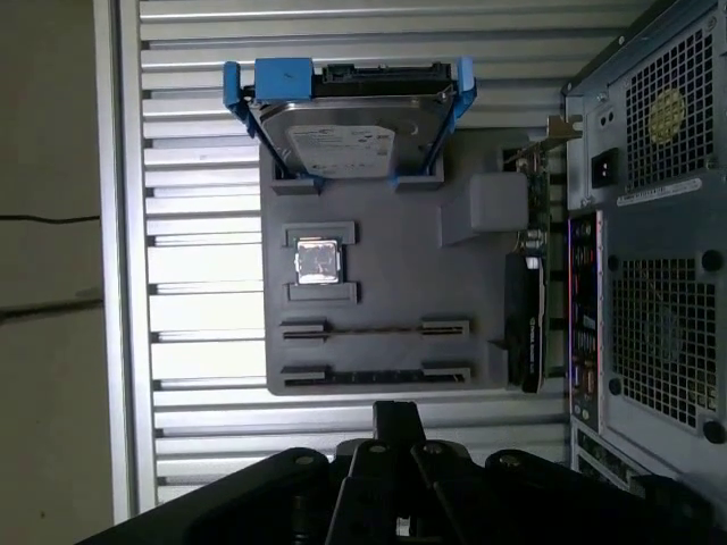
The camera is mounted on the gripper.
[request] Looking at this photo, is the graphics card at pixel column 521, row 329 or the grey holder at pixel column 392, row 245 farther from where the picture was taken?
[reply] the grey holder
[request] does the camera sit more than 7 inches from the small square CPU chip at pixel column 317, row 261
[reply] yes
[request] I'd like to know the distance between the grey holder at pixel column 392, row 245 and the ram at pixel column 376, row 375. Round it.
[reply] 4 inches
[request] I'm trying to figure out how much farther back the spot at pixel column 142, row 161 is than the spot at pixel column 635, row 58. Any idea? Round it.
[reply] 3 inches
[request] how far between the graphics card at pixel column 521, row 329 and the small square CPU chip at pixel column 317, row 261
Round it.
[reply] 6 inches
[request] How far do you reckon the thinner strip at pixel column 376, row 329 is from the spot at pixel column 142, row 161? Round it.
[reply] 9 inches
[request] Which of these is closer to the viewer: the spot at pixel column 489, row 288 or the spot at pixel column 435, row 449?
[reply] the spot at pixel column 435, row 449
[request] Quick one: depth of the thinner strip at pixel column 376, row 329? Round it.
[reply] 14 inches
